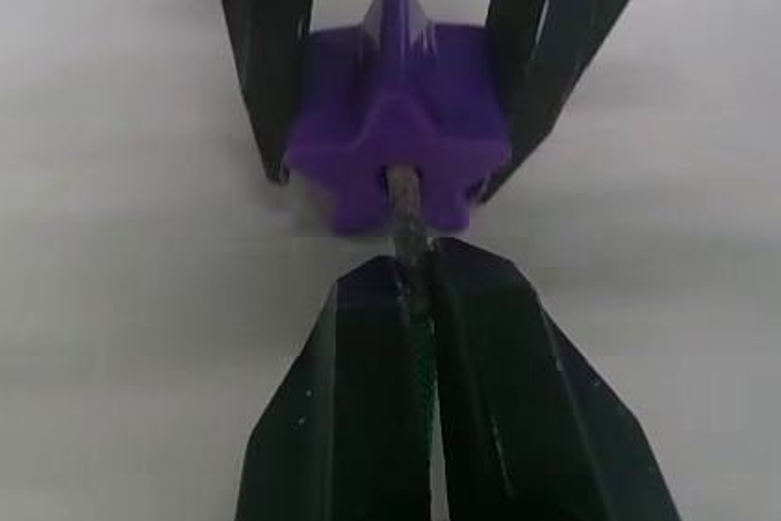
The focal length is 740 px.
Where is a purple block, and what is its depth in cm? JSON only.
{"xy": [397, 86], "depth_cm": 9.9}
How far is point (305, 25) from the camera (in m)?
0.11
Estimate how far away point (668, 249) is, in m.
0.12
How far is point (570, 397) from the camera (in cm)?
6.6
